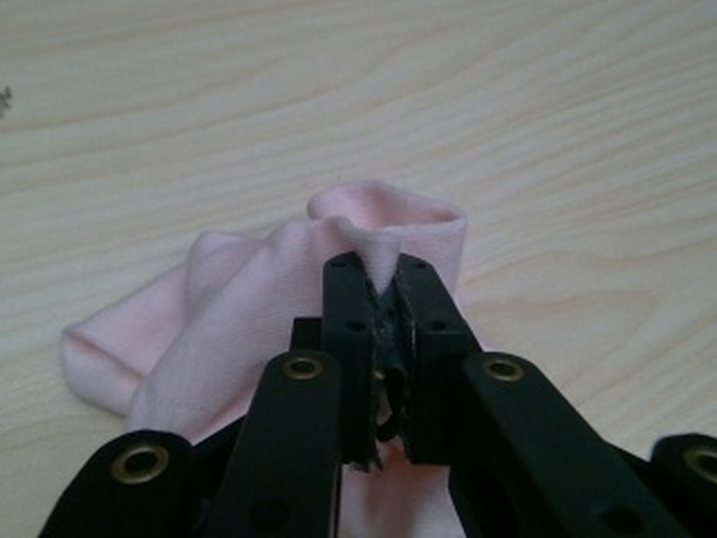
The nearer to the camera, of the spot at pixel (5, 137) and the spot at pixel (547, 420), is the spot at pixel (547, 420).
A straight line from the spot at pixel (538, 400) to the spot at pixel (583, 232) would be 12.5 centimeters long.
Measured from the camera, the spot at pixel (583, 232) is 17.6 centimeters away.
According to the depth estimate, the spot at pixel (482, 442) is 6.8 centimeters from the camera.
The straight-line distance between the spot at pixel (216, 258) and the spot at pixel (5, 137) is 9.7 centimeters.
